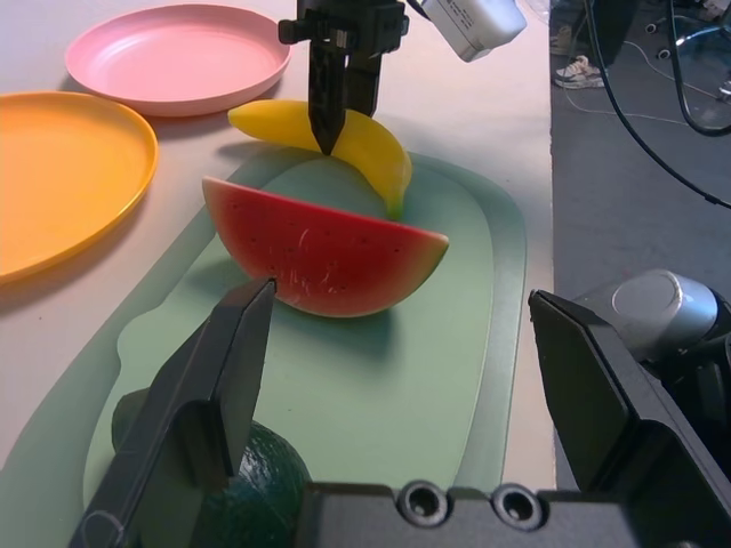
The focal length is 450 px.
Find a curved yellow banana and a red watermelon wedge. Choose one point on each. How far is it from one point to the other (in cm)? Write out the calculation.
Curved yellow banana: pixel (369, 147), depth ≈ 32.2 cm
Red watermelon wedge: pixel (338, 263), depth ≈ 21.4 cm
Offset in the image plane ≈ 8.7 cm
Depth offset = 32.2 - 21.4 = 10.8 cm
Straight-line distance = sqrt(offset in the image plane^2 + depth offset^2) = sqrt(8.7^2 + 10.8^2) = 13.9 cm
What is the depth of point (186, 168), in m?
0.344
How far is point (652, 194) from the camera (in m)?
1.463
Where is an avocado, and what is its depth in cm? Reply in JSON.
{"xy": [255, 513], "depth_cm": 13.3}
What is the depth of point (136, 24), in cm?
44.5
